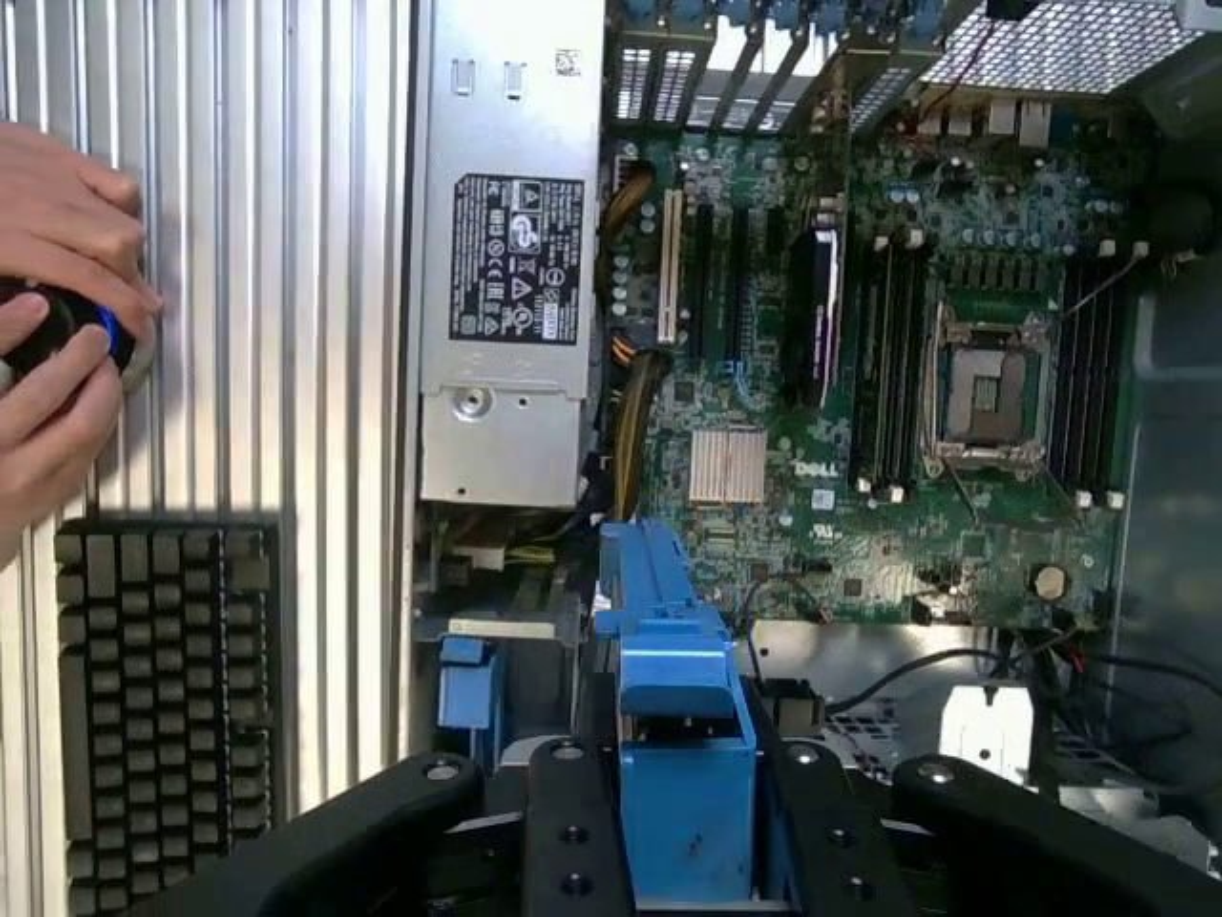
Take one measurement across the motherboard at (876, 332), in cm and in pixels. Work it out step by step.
Actual span: about 29.2 cm
Edges: (873, 621), (879, 135)
Span in the image = sqrt((879 - 873)^2 + (621 - 135)^2) = 486 px
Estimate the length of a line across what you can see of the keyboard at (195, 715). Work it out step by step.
Actual span: about 12.2 cm
Edges: (61, 717), (275, 715)
Span in the image = sqrt((275 - 61)^2 + (717 - 715)^2) = 214 px
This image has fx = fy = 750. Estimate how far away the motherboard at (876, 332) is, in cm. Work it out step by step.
Depth = focal length * actual span / span in the image = 750 * 29.2 / 486 = 45.1 cm
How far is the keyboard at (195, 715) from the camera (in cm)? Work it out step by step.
Depth = focal length * actual span / span in the image = 750 * 12.2 / 214 = 42.8 cm
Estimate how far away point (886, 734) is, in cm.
44.9
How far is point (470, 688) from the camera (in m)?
0.32
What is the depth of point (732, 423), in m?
0.45
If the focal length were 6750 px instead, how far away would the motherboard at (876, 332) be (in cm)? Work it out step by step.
Depth = focal length * actual span / span in the image = 6750 * 29.2 / 486 = 405.6 cm
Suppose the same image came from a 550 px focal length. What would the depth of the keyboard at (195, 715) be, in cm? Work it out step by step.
Depth = focal length * actual span / span in the image = 550 * 12.2 / 214 = 31.4 cm
